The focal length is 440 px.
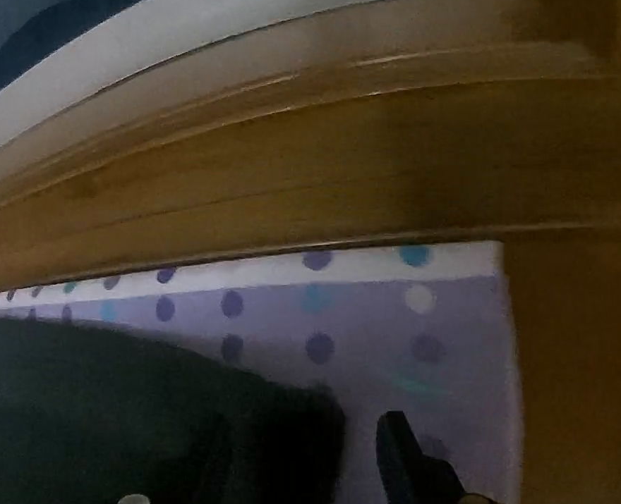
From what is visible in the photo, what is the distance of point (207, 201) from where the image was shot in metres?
0.186

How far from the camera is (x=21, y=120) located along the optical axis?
296 mm

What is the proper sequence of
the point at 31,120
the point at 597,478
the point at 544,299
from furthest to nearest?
the point at 31,120, the point at 544,299, the point at 597,478

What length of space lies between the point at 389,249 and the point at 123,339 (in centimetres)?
13.3

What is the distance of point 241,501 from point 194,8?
0.253 m

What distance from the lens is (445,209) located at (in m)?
0.161

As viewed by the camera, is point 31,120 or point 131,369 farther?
point 31,120

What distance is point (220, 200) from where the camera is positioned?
7.26 inches

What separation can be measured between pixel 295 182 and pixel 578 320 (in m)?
0.121

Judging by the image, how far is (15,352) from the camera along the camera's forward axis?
0.221 meters

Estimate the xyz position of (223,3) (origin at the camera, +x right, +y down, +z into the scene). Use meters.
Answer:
(-0.048, -0.145, 0.215)

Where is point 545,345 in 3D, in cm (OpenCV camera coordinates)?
(8.3, 3.1, 13.3)

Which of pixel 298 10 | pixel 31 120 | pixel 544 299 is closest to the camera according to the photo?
pixel 544 299

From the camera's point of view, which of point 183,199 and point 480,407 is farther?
point 183,199

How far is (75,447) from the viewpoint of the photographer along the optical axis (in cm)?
15.9

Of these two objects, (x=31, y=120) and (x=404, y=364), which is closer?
(x=404, y=364)

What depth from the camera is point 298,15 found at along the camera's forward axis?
212 millimetres

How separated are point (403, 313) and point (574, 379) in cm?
6.9

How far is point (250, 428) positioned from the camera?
0.484 feet

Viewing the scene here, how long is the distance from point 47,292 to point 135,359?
0.116 metres

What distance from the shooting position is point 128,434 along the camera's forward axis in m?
0.158

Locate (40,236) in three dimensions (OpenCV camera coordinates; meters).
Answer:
(-0.165, -0.014, 0.227)

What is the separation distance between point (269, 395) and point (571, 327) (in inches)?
4.58
